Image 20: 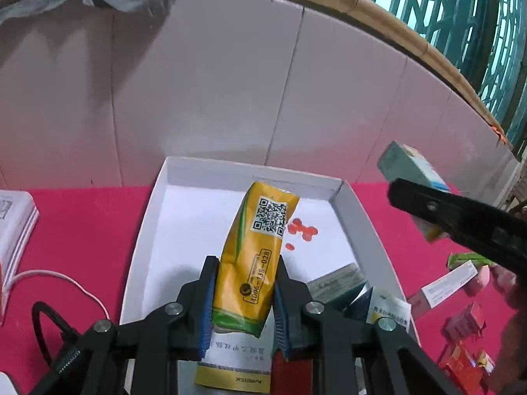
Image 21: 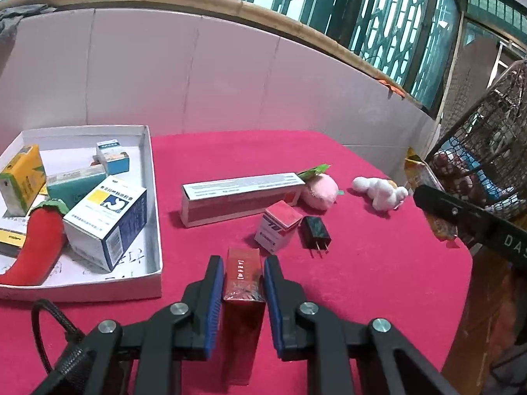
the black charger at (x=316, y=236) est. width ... 36 mm
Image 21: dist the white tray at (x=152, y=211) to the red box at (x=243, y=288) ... 174 mm
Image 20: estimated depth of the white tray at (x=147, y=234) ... 213 mm
